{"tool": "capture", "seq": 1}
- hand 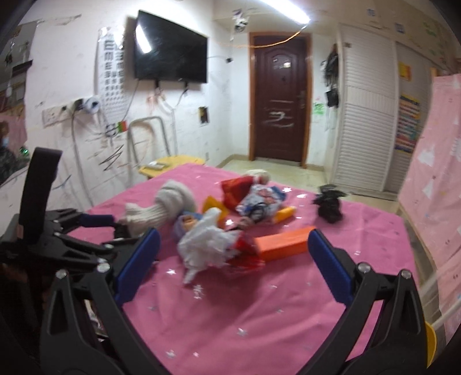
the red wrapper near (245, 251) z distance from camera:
17 cm
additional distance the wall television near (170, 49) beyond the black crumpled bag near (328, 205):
78 cm
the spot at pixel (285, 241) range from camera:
20 cm
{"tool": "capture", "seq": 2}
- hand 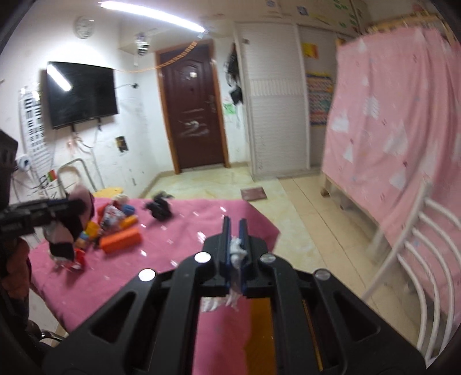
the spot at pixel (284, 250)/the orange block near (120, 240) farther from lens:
The spot at pixel (284, 250)
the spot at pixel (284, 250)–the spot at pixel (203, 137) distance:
208 cm
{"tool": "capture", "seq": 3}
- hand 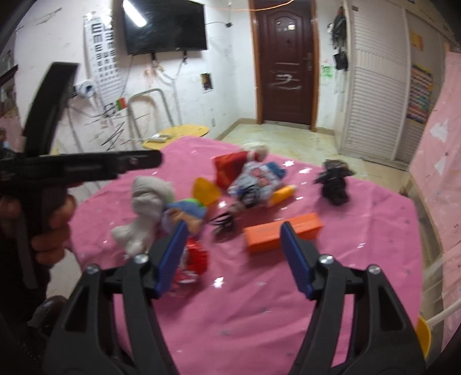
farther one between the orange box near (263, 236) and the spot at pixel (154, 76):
The spot at pixel (154, 76)
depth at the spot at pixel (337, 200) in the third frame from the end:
27 cm
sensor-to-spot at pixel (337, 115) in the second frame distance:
129 cm
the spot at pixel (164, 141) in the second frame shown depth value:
260 cm
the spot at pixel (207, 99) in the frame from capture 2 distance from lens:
244 cm
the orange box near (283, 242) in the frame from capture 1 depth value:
20 cm
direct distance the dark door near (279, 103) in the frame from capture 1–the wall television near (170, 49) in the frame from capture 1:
176 cm
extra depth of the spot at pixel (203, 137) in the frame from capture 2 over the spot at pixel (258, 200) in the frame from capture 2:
83 cm
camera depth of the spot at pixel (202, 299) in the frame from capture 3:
15 cm
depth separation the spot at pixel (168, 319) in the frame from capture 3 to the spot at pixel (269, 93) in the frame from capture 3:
221 cm
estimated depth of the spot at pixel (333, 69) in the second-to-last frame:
169 cm
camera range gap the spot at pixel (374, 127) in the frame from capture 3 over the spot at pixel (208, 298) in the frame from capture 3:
127 cm
